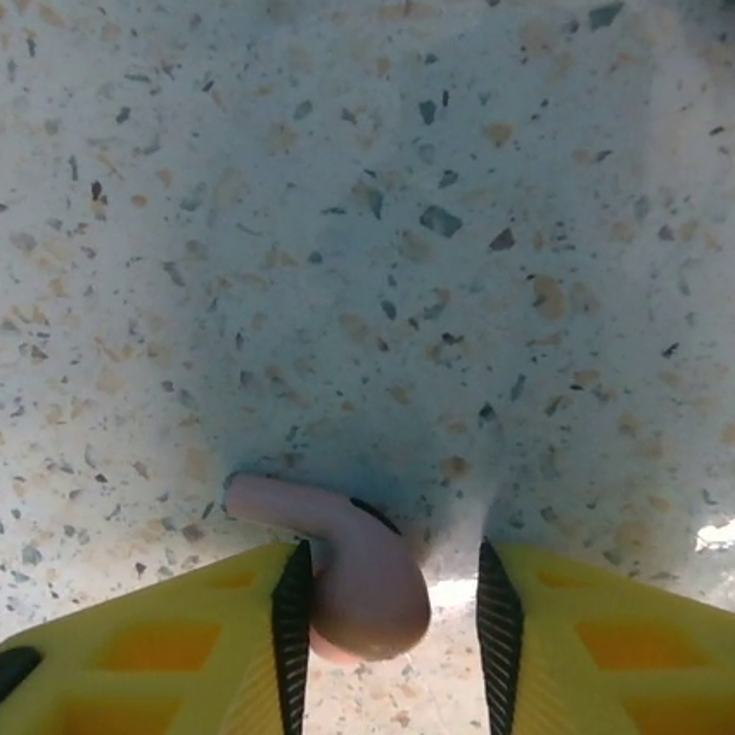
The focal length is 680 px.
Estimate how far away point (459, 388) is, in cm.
8.7
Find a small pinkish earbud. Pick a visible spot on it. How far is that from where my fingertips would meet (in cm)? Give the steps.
Where the fingertips would meet: pixel (394, 578), depth ≈ 9.3 cm
Small pinkish earbud: pixel (348, 559), depth ≈ 8.9 cm
Ahead = object depth − fingertip depth = 8.9 − 9.3 = -0.4 cm
Right of the fingertips ≈ -0.6 cm
Down from the fingertips ≈ -0.4 cm
Total distance = √(ahead² + right² + down²) = √((-0.4)² + (-0.6)² + (-0.4)²) = 0.8 cm
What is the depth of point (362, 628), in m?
0.087
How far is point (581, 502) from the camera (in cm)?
8.8
